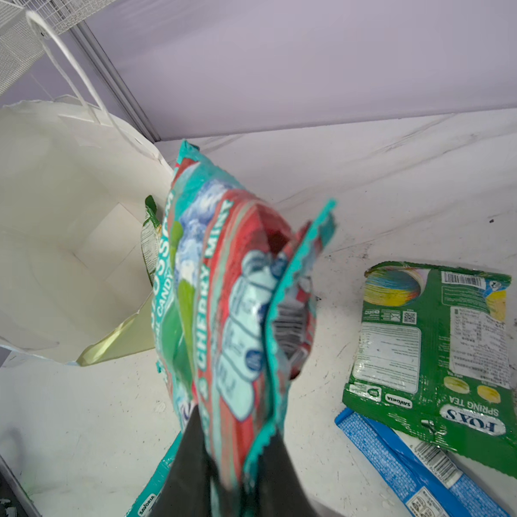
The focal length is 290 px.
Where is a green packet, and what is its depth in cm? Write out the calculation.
Pixel: (429, 381)
Endpoints: (432, 443), (459, 268)
Size in the image = sqrt((459 - 432)^2 + (443 - 268)^2) = 177 px
True size ≈ 16.3 cm
Depth = focal length * true size / size in the image = 290 * 16.3 / 177 = 26.7 cm
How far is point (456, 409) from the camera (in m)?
0.251
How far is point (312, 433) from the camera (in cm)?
30.7
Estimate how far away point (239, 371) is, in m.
0.065
